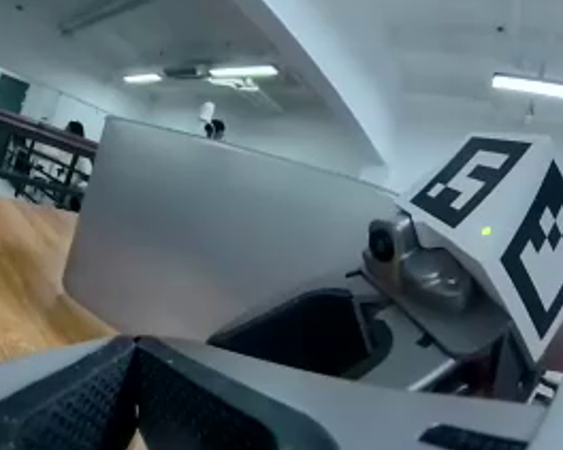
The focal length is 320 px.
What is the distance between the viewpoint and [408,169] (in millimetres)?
4638

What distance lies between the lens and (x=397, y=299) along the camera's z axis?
175 millimetres

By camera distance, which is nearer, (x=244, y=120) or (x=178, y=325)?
(x=178, y=325)

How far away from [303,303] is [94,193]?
10.44 inches

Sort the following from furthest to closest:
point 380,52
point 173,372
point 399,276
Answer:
point 380,52 > point 399,276 > point 173,372

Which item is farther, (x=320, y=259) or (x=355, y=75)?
(x=355, y=75)

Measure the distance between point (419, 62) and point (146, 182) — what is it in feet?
15.633

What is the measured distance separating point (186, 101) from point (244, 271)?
236.80 inches

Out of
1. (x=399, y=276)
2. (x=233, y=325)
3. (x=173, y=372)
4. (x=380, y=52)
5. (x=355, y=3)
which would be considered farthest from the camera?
(x=380, y=52)

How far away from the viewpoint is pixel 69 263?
0.333 metres

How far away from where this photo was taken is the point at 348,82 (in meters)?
2.997

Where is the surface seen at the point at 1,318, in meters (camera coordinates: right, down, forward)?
(-0.253, 0.103, 0.225)

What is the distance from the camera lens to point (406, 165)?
15.236ft

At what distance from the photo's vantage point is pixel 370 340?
196 millimetres

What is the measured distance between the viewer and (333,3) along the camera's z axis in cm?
255.3

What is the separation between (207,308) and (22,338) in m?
0.180

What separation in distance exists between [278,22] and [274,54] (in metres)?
3.066

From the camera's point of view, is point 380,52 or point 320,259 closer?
point 320,259

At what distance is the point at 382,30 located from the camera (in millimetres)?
3591

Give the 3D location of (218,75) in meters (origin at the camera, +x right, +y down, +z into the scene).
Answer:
(-0.829, -2.276, 4.623)

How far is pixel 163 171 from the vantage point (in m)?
0.316

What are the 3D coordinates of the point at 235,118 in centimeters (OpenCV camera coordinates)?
(-74.8, -193.7, 576.7)

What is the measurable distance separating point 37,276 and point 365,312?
39.4cm
